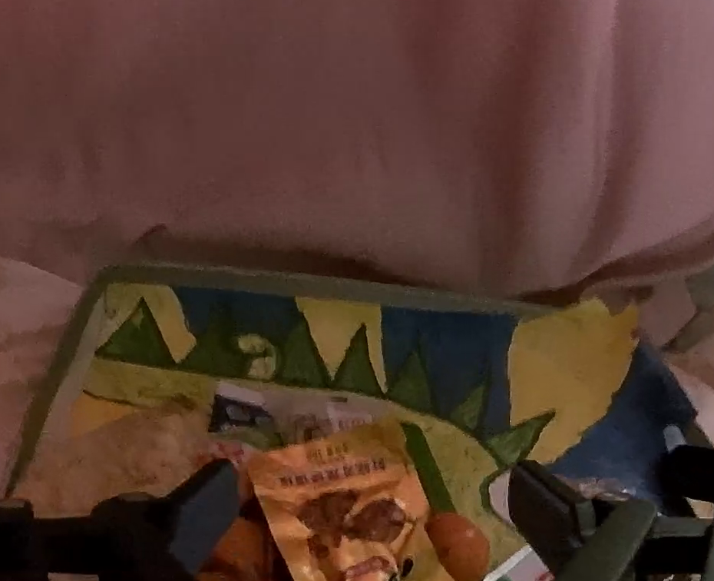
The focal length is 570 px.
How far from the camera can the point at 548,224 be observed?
42.2cm

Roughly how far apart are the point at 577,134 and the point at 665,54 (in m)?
0.103

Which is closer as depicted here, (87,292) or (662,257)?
(87,292)

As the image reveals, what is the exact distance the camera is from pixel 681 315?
1.602 feet

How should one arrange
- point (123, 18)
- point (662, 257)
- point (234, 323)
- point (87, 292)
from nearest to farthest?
1. point (87, 292)
2. point (234, 323)
3. point (123, 18)
4. point (662, 257)

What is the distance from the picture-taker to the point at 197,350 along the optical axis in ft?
1.035

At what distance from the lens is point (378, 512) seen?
0.616 feet

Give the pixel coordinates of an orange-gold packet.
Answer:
(361, 520)

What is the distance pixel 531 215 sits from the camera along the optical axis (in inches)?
16.56

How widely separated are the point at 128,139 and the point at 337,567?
389 millimetres

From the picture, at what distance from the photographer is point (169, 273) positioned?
33.3 cm

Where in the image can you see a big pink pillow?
(330, 51)

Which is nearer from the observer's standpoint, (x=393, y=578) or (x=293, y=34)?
(x=393, y=578)

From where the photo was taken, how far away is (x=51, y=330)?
0.271m

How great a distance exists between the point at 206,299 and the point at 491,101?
0.251 meters

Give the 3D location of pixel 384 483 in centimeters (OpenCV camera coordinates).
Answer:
(1.0, 7.1, 20.1)

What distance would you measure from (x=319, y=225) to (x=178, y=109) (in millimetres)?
154

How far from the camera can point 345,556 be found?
0.169 m

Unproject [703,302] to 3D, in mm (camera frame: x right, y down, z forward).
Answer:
(356, 7, 511)
